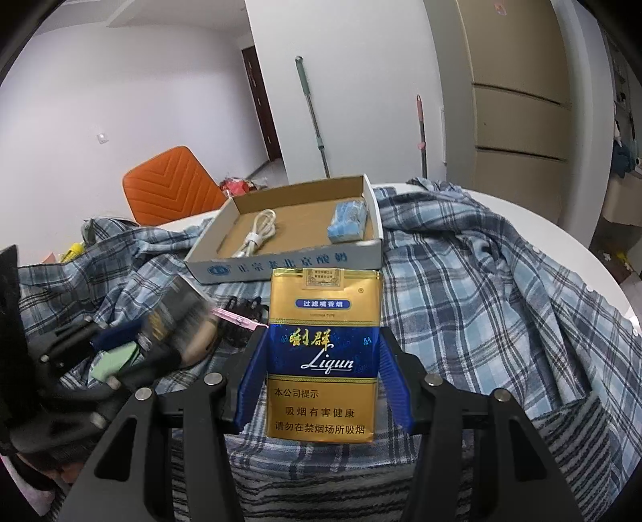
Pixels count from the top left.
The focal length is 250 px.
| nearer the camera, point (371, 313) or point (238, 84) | Point (371, 313). |
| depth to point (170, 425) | 0.059 metres. |
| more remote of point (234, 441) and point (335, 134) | Point (335, 134). |
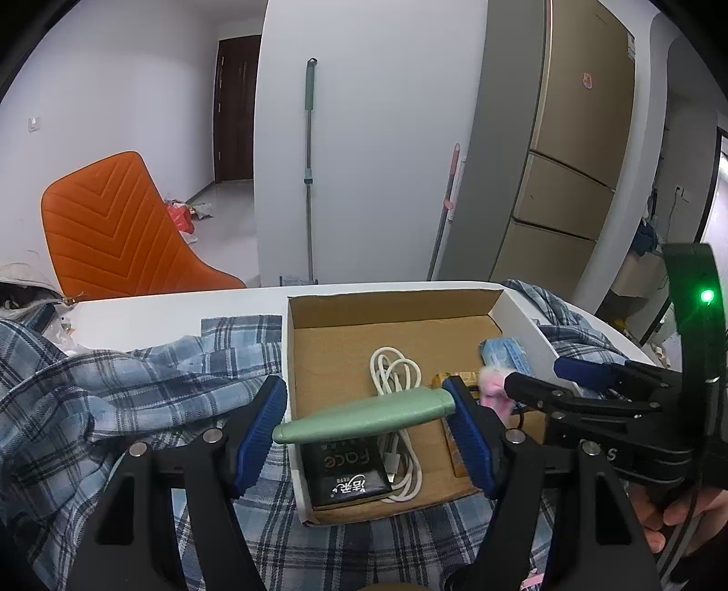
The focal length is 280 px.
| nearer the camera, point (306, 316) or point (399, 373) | Point (399, 373). |
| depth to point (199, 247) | 1.881 metres. |
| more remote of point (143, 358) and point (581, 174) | Point (581, 174). |
